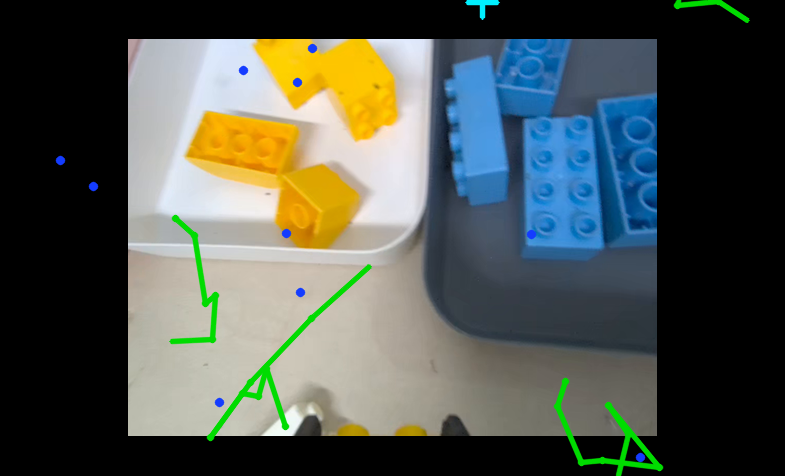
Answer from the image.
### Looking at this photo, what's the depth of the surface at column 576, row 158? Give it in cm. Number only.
16.8

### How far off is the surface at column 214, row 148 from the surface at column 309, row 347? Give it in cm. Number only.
12.1

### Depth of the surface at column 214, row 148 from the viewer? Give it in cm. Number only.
20.2

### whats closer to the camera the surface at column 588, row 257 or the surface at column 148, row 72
surface at column 588, row 257

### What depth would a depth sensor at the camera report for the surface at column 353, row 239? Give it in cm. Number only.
19.4

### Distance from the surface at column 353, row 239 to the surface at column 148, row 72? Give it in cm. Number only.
16.8

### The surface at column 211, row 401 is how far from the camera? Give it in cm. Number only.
17.9

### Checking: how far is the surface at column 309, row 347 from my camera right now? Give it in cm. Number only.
18.1

